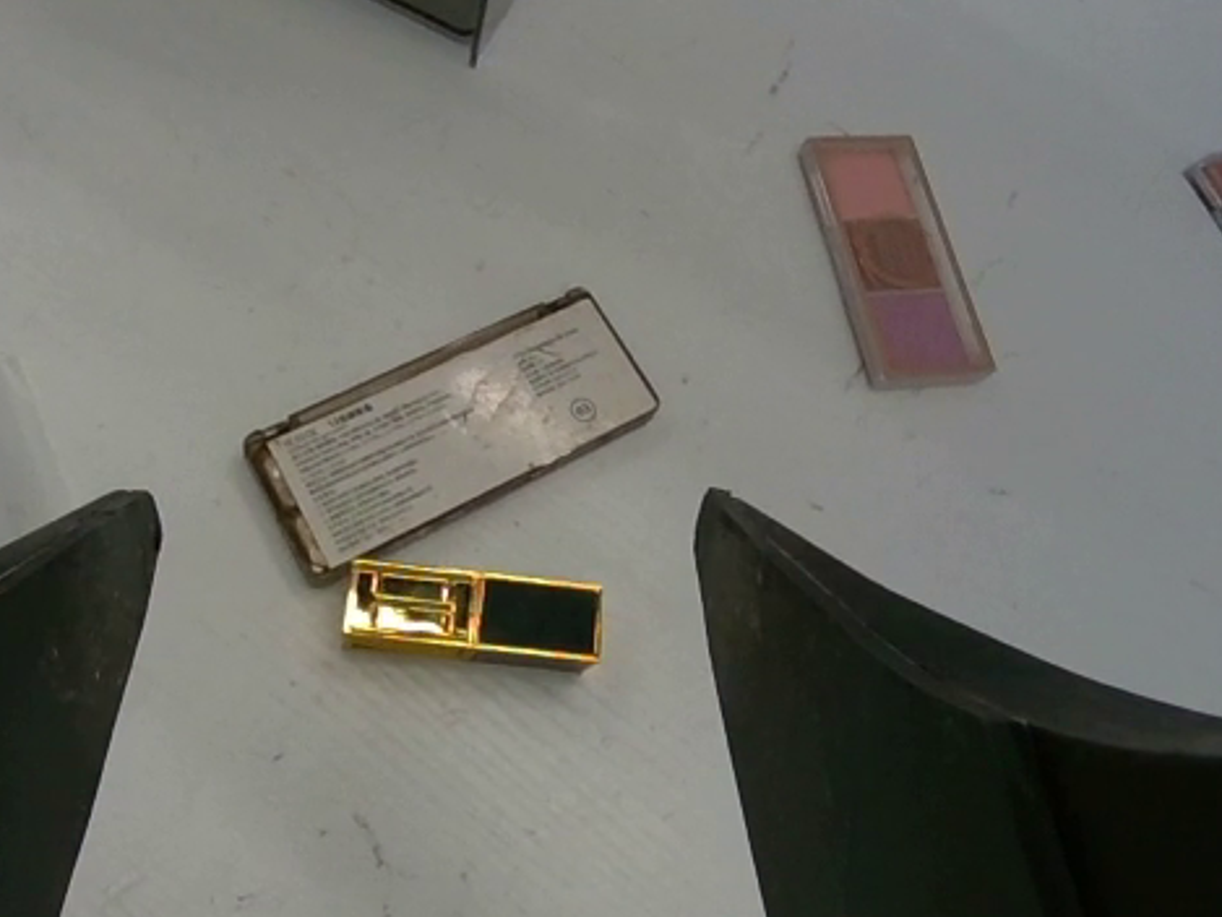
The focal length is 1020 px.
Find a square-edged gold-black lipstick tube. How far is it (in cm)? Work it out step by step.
Pixel: (446, 613)
Endpoints: (349, 602), (600, 629)
Apparent size = √((600 - 349)² + (629 - 602)²) = 252 px
Real size ≈ 7.2 cm
Distance from the camera = focal length · real size / apparent size = 1020 · 7.2 / 252 = 29.1 cm
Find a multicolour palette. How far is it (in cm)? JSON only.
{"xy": [915, 321], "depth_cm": 37.1}
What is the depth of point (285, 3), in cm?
39.7
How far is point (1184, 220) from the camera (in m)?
0.420
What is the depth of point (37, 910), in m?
0.112
